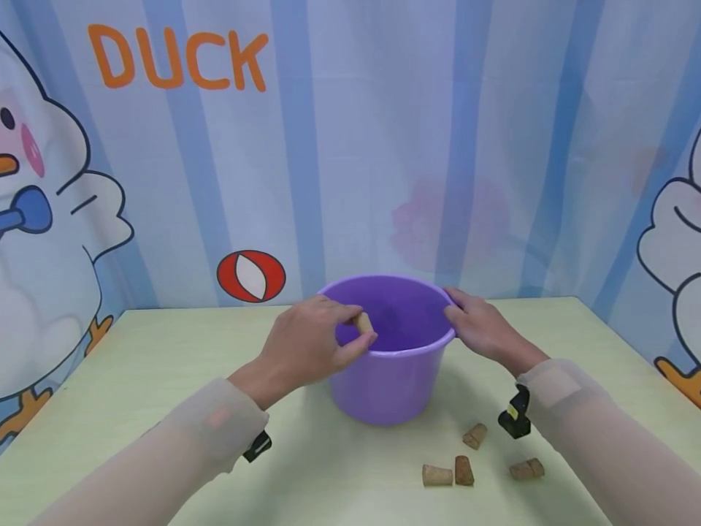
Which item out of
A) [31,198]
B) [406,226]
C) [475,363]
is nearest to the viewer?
[31,198]

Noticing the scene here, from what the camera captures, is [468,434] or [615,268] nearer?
[468,434]

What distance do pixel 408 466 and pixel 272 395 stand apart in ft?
0.816

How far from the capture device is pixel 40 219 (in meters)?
0.530

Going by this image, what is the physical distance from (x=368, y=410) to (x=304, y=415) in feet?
0.317

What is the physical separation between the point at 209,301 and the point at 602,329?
0.791m

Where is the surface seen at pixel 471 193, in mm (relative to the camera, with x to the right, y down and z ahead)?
(223, -142, 702)

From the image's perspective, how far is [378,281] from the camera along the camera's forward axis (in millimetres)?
650

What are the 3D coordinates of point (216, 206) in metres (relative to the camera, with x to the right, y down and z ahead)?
(-0.253, -0.118, 0.703)

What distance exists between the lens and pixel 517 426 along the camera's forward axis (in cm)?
41.9

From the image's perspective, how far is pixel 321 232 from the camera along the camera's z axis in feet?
2.442

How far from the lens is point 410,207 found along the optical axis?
0.733m

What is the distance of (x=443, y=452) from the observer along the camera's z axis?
50.6 cm

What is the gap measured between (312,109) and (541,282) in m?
0.617

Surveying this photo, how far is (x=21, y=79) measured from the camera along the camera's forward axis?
55.0cm

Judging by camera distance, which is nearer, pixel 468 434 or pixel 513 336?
pixel 513 336

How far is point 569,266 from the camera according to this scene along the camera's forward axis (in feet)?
2.663

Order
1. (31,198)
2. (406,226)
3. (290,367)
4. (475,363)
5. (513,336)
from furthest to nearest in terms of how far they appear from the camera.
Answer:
(406,226) > (475,363) > (31,198) > (513,336) > (290,367)

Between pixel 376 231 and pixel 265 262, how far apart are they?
0.772 feet

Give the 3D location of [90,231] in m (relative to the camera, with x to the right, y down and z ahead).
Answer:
(-0.487, -0.064, 0.692)

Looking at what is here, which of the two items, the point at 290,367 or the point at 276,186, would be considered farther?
the point at 276,186

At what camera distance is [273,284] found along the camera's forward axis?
0.799 meters

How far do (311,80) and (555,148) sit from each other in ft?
1.462
